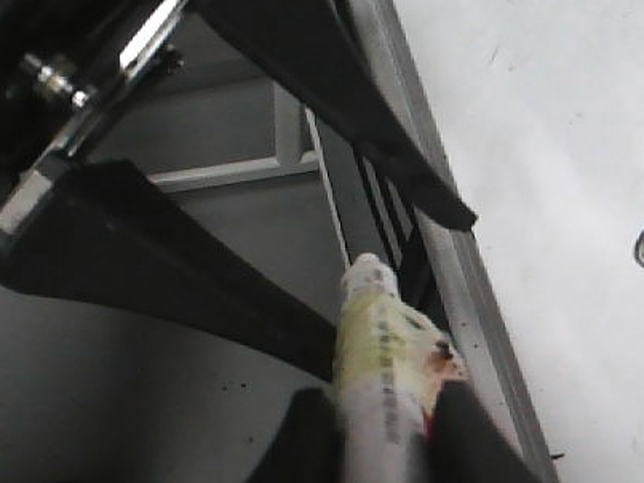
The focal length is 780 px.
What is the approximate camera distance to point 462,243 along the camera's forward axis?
0.898 ft

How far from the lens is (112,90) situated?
152 mm

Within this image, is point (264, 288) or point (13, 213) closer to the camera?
point (13, 213)

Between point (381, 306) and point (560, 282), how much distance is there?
105 mm

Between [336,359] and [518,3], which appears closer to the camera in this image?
[336,359]

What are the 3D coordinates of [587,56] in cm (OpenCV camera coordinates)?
(8.5, -5.9, 24.4)

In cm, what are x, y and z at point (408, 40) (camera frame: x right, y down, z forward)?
(3.5, -8.1, 31.4)

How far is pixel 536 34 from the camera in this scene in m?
0.261

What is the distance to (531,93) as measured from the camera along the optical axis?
26.0 centimetres

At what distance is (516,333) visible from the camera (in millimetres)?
251

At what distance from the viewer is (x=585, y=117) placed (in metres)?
0.242

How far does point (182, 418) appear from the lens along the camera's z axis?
1129 mm

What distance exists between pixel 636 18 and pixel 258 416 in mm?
964

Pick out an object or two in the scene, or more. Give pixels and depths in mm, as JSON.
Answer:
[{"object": "rail", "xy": [467, 288], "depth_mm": 268}, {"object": "marker", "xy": [381, 397], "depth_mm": 117}, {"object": "whiteboard", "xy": [635, 29], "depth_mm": 232}]

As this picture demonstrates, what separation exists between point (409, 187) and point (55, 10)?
0.231ft

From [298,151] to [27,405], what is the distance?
1.728ft

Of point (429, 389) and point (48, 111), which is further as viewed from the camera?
point (48, 111)

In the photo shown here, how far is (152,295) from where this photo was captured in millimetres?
146
